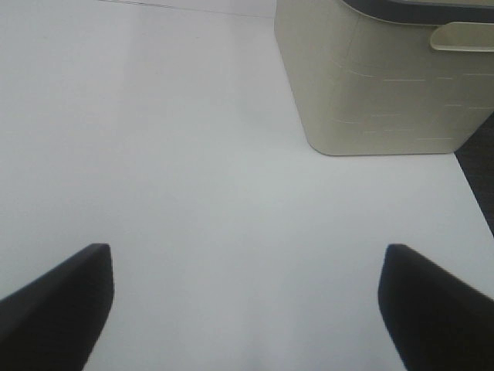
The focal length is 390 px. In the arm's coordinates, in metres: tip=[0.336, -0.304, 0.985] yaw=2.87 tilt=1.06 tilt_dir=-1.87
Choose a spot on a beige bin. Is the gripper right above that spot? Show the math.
Beige bin: pixel (378, 85)
Where the gripper would land: below the picture
Error right in the picture ≈ 0.141 m
Error up in the picture ≈ 0.258 m
Picture right, in the arm's axes = (cos(yaw), sin(yaw)) = (cos(2.87), sin(2.87)) = (-0.963, 0.268)
Picture up, in the arm's axes = (-sin(yaw), cos(yaw)) = (-0.268, -0.963)
Move = error right × picture right + error up × picture up = 0.141 × (-0.963, 0.268) + 0.258 × (-0.268, -0.963) = (-0.205, -0.211) m
New position = tip + move = (0.336, -0.304) + (-0.205, -0.211) = (0.131, -0.515) m
Distance to move = √((-0.205)² + (-0.211)²) = 0.294 m
Lined up (within 0.02 m)? 0.294 ≥ 0.02, so no
